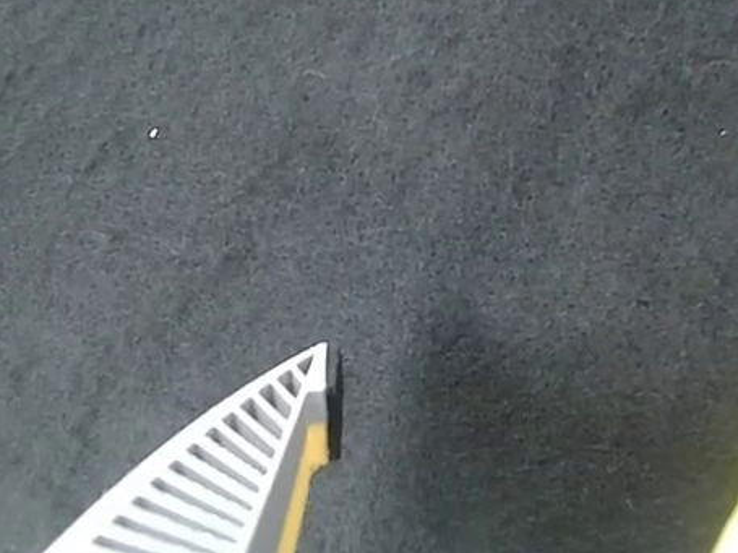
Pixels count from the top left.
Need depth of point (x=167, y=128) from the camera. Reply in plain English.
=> Point (x=167, y=128) sits about 16.4 cm away.
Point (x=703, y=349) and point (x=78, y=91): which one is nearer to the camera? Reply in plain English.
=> Looks like point (x=703, y=349).
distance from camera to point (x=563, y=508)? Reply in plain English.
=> Its depth is about 13.5 cm.
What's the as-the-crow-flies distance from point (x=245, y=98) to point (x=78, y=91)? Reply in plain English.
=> Roughly 4.2 cm.
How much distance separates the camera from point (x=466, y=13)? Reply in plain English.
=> It's about 14.8 cm away.
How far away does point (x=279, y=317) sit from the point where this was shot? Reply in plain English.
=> 15.3 cm from the camera.
